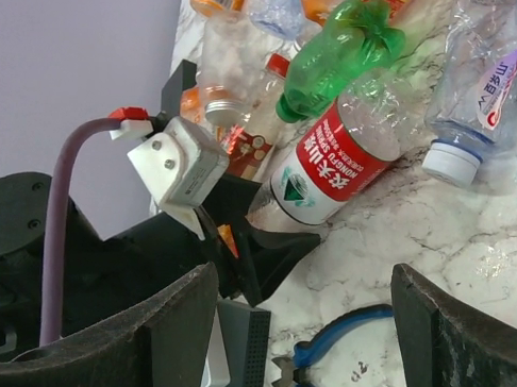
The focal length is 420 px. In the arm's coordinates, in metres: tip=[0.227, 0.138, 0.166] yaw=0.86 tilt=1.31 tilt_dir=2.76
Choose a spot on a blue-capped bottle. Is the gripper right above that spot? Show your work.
Blue-capped bottle: pixel (274, 6)
Where the gripper would land: (514, 296)
Error right in the image ≈ -0.193 m
Error up in the image ≈ 0.324 m
Image right, in the arm's axes = (cos(yaw), sin(yaw)) = (cos(0.86), sin(0.86)) = (0.652, 0.758)
Image up, in the arm's axes = (-sin(yaw), cos(yaw)) = (-0.758, 0.652)
Move = error right × image right + error up × image up = -0.193 × (0.652, 0.758) + 0.324 × (-0.758, 0.652) = (-0.371, 0.065) m
Target = tip + move = (0.227, 0.138) + (-0.371, 0.065) = (-0.144, 0.203) m
Length of the move = √((-0.371)² + 0.065²) = 0.377 m
Lined up (within 0.02 m)? 0.377 ≥ 0.02, so no
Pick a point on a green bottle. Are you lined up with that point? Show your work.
Green bottle: pixel (354, 44)
Where the gripper would land: (514, 296)
Error right in the image ≈ -0.059 m
Error up in the image ≈ 0.182 m
Image right, in the arm's axes = (cos(yaw), sin(yaw)) = (cos(0.86), sin(0.86)) = (0.652, 0.758)
Image up, in the arm's axes = (-sin(yaw), cos(yaw)) = (-0.758, 0.652)
Move = error right × image right + error up × image up = -0.059 × (0.652, 0.758) + 0.182 × (-0.758, 0.652) = (-0.176, 0.074) m
Target = tip + move = (0.227, 0.138) + (-0.176, 0.074) = (0.051, 0.212) m
Length of the move = √((-0.176)² + 0.074²) = 0.191 m
Lined up (within 0.02 m)? 0.191 ≥ 0.02, so no
